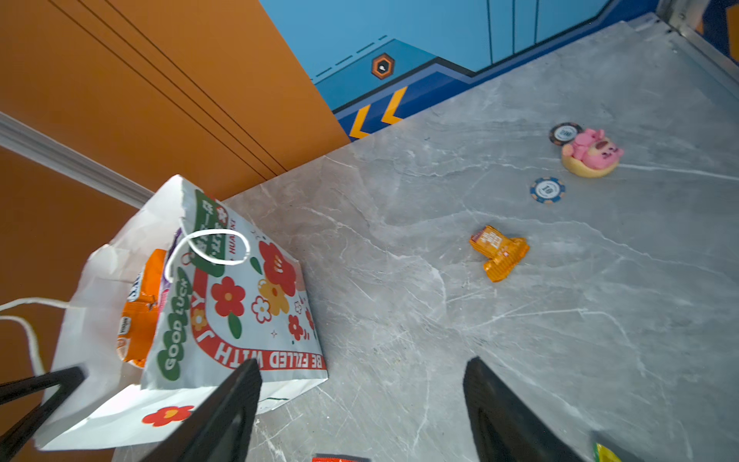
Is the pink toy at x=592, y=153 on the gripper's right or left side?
right
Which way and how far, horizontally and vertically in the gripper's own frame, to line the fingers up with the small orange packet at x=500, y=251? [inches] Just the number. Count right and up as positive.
7, -4
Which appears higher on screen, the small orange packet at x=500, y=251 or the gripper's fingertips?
The small orange packet at x=500, y=251.
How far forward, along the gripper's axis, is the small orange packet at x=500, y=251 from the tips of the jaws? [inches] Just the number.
9
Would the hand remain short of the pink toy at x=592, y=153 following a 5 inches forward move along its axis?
Yes.
